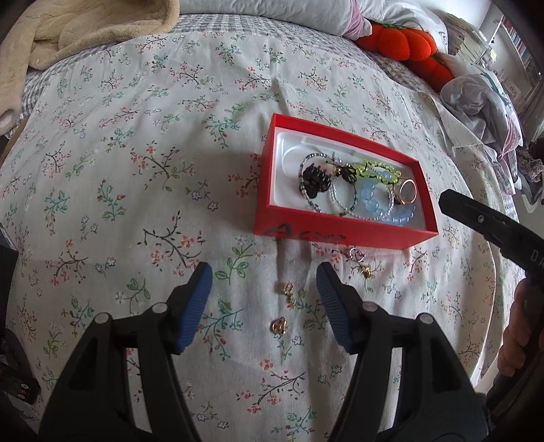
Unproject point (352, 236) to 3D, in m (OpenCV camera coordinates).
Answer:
(0.078, 0.019, 0.169)

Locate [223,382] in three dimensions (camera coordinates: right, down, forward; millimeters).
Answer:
(-31, 134, 125)

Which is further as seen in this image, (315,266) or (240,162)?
(240,162)

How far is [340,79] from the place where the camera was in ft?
1.051

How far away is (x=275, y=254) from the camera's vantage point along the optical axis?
0.598ft

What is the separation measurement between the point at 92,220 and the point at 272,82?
1.056 ft

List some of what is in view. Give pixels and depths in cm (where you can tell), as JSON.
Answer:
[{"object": "gold ring", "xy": [406, 196]}, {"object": "red box", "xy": [269, 190], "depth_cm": 13.6}, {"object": "blue bead bracelet", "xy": [374, 204]}, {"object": "green bead bracelet", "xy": [379, 170]}]

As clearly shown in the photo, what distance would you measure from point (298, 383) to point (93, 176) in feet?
0.941

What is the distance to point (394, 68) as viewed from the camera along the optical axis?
1.515ft

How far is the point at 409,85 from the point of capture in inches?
16.19

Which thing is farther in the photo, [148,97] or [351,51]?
[351,51]

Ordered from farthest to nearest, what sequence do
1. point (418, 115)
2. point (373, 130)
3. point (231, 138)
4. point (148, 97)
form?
point (418, 115) > point (373, 130) > point (148, 97) > point (231, 138)

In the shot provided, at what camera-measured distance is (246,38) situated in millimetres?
284

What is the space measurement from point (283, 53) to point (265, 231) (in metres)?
0.332

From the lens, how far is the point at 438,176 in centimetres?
27.7

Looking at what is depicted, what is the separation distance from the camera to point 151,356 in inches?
1.84

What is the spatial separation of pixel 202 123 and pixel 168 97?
0.099 metres

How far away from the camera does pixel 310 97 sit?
29.7cm
